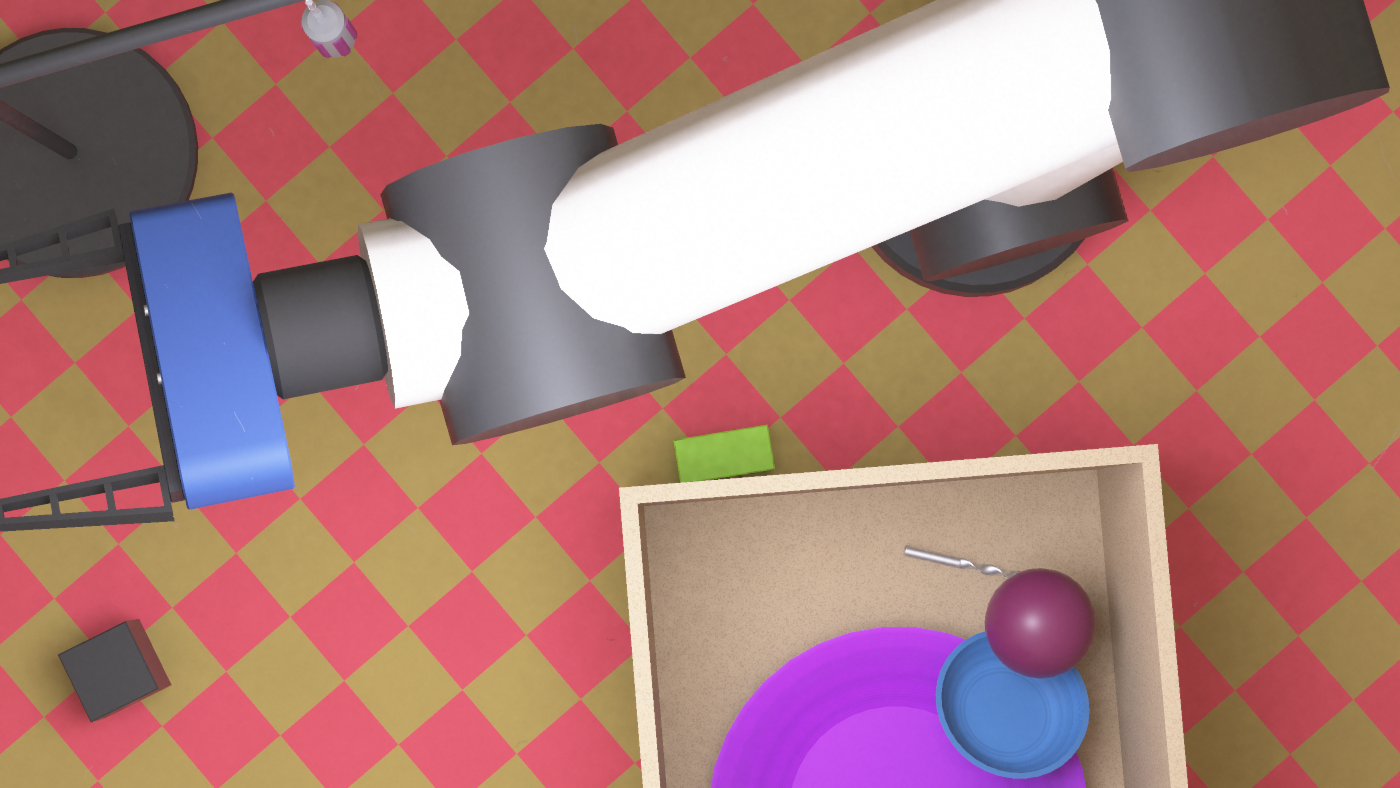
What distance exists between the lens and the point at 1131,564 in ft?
4.96

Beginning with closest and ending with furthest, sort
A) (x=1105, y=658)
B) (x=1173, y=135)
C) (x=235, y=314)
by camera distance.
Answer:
(x=1173, y=135) → (x=235, y=314) → (x=1105, y=658)

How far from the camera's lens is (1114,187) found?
4.868 feet

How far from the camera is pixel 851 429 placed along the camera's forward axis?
1.62 metres

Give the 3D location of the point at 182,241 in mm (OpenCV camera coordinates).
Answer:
(-225, -66, 1308)

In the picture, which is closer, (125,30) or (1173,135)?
(1173,135)

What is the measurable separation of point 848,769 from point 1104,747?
0.14 meters

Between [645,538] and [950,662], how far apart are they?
17.2cm

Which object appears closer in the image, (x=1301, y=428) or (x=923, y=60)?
(x=923, y=60)

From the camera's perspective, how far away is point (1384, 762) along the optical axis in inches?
63.41

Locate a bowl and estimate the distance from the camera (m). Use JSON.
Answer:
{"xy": [1009, 713], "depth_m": 1.575}

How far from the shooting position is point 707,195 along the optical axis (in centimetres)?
123.7

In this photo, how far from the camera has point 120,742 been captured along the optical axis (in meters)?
1.61

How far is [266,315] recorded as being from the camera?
1282 mm

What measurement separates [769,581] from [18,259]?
437 millimetres

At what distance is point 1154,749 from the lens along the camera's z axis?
1.49 m

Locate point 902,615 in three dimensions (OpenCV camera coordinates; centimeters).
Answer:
(10.8, 11.9, 161.1)

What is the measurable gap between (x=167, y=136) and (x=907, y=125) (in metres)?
0.56

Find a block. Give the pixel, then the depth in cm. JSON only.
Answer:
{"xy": [724, 454], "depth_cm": 160.3}
